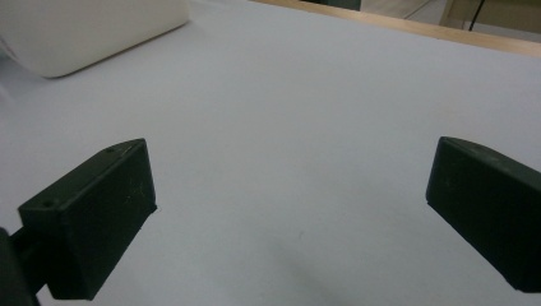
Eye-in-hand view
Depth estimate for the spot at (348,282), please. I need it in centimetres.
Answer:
15.1 cm
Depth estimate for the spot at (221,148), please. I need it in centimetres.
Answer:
23.5 cm
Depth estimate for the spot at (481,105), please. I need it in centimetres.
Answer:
25.4 cm
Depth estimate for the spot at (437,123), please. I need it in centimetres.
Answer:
24.0 cm
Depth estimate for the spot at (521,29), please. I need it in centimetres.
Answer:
123.1 cm
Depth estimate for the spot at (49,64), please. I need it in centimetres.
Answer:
32.8 cm
